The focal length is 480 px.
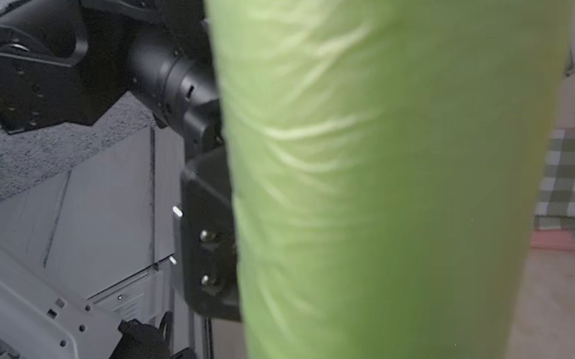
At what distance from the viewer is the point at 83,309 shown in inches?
19.69

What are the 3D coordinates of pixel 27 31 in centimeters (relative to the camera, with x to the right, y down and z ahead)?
(-12.6, -7.1, 26.0)

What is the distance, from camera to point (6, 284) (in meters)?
0.45

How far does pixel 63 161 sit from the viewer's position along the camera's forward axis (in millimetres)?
776

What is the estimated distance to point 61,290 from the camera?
48.9cm

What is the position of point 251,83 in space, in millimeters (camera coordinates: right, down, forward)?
(-3, -10, 51)

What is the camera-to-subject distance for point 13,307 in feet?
1.50

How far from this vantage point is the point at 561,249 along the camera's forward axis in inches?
20.66

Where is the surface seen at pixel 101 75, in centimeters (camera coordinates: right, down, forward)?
(-9.4, -5.2, 26.8)

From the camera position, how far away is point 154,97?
0.26m

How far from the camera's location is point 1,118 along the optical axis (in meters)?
0.30

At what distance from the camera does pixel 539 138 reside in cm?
5.1
